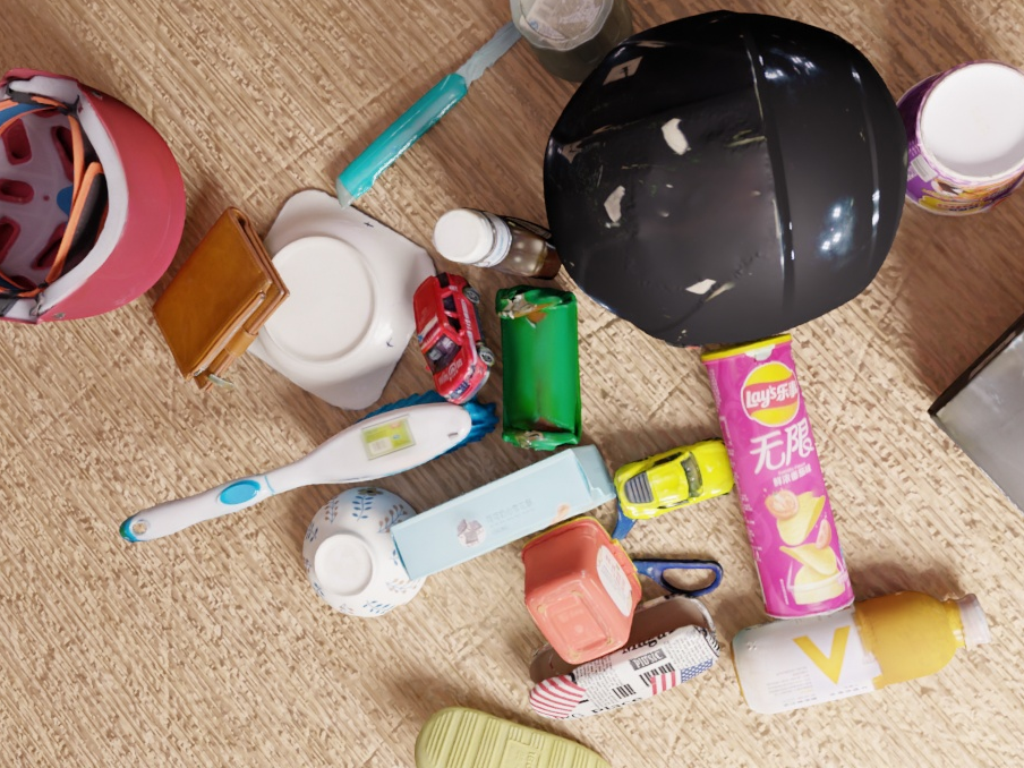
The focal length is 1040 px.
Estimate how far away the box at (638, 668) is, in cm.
83.8
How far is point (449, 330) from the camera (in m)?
0.820
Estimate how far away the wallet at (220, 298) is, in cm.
89.9
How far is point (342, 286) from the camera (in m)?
0.884
